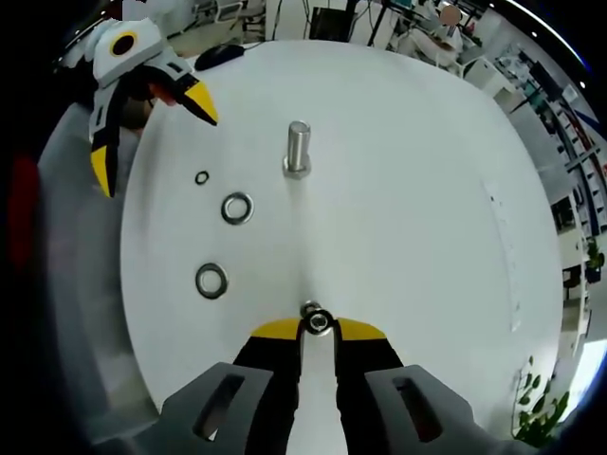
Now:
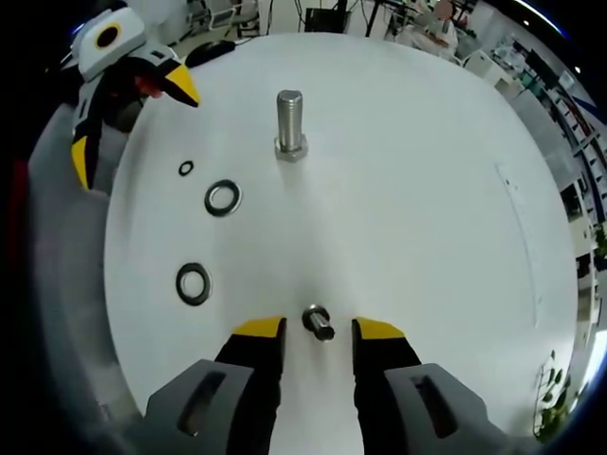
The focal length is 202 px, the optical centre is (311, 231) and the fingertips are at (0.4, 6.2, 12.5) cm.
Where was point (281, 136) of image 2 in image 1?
[289, 156]
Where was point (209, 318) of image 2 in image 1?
[225, 311]
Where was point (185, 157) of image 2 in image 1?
[200, 168]
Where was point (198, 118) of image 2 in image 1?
[212, 129]
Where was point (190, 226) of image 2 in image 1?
[206, 231]
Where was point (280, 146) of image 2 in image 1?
[287, 165]
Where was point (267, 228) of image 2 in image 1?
[275, 237]
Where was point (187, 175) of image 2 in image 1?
[203, 184]
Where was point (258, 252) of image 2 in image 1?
[267, 257]
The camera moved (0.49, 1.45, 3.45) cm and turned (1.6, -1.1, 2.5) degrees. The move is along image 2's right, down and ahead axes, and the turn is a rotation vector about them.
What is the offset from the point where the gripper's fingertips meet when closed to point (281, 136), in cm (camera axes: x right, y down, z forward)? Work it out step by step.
Match in image 1: (289, 156)
Lens distortion: too large to triangulate
Depth ≈ 15.9 cm
Right of the camera ≈ -2.6 cm
Down from the camera ≈ -8.3 cm
Offset = (right, down, depth) − fingertips = (-2.6, -8.3, 15.9) − (0.4, 6.2, 12.5) = (-3.0, -14.5, 3.4) cm
Between the fingers? no
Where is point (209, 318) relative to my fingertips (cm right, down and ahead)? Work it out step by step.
Match in image 1: (225, 311)
Lens distortion: too large to triangulate
Depth ≈ 13.5 cm
Right of the camera ≈ -8.1 cm
Down from the camera ≈ 6.9 cm
Offset = (right, down, depth) − fingertips = (-8.1, 6.9, 13.5) − (0.4, 6.2, 12.5) = (-8.5, 0.7, 1.0) cm
Between the fingers? no
